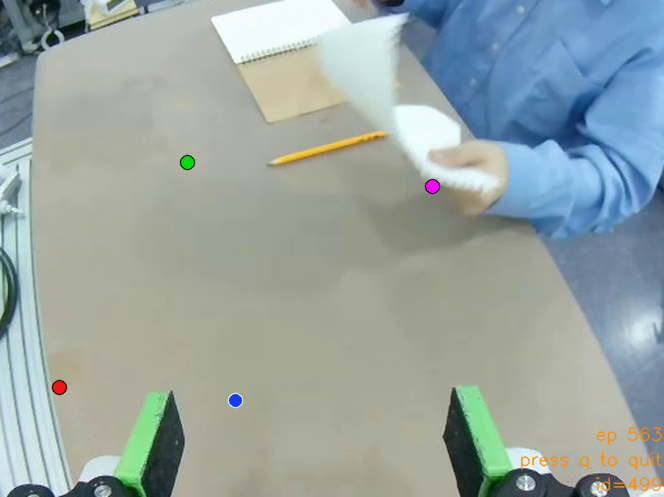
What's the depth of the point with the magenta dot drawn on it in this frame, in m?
0.586 m.
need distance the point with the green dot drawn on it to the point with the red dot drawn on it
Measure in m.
0.315 m.
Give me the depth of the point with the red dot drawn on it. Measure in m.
0.433 m.
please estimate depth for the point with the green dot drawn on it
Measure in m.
0.581 m.
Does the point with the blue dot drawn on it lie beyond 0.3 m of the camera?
Yep.
